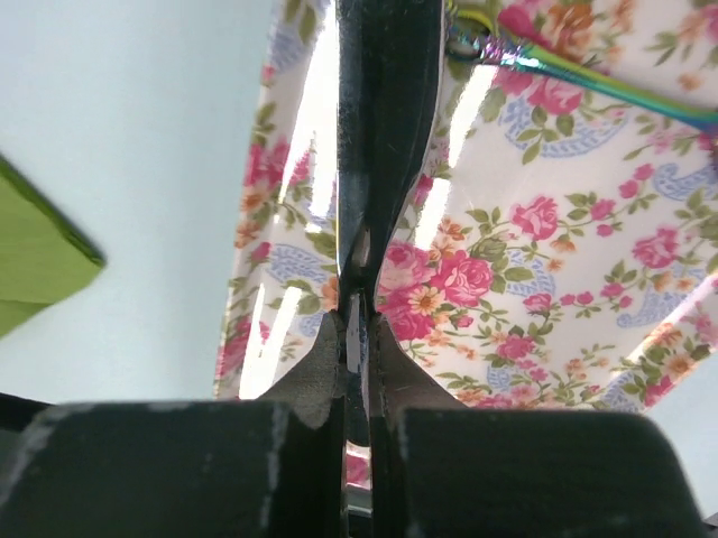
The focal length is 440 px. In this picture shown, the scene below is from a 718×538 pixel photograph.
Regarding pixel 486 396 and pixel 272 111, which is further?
pixel 486 396

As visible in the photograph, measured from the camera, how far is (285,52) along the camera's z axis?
14.4 centimetres

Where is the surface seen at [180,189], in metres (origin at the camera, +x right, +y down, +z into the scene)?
(-0.082, -0.036, 0.195)

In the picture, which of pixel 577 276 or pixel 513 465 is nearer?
pixel 513 465

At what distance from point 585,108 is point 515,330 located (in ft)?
0.345

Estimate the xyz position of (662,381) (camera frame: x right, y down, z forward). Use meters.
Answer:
(0.145, 0.053, 0.210)

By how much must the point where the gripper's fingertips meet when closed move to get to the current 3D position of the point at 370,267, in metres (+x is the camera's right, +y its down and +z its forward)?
(0.003, -0.018, -0.018)

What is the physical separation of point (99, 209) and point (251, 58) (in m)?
0.107

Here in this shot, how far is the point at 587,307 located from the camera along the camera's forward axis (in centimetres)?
20.1

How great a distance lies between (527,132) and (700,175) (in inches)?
2.67

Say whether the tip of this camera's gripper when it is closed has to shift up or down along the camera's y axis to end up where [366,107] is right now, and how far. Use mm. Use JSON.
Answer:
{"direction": "up", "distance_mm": 57}

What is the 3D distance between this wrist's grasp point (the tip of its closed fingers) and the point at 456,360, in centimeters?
9.8

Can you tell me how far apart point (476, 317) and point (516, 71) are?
4.33 inches

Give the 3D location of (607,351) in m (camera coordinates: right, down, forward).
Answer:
(0.121, 0.040, 0.217)

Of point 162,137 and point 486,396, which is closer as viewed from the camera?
point 162,137

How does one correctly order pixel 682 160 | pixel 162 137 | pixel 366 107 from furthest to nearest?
pixel 162 137
pixel 682 160
pixel 366 107

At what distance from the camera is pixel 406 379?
9.0 centimetres

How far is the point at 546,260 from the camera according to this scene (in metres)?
0.188

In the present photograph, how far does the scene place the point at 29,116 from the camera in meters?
0.181

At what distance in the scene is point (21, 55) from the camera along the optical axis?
0.549ft

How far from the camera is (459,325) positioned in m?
0.214

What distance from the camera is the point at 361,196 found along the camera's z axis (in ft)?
0.393

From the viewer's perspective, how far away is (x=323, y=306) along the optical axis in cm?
21.7

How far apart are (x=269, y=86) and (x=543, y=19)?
0.091 meters

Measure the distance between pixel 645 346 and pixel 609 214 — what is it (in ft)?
0.269

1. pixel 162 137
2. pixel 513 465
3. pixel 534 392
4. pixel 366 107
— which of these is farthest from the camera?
pixel 534 392

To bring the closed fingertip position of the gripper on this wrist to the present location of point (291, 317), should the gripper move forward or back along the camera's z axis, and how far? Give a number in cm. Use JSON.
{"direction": "forward", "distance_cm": 7.4}
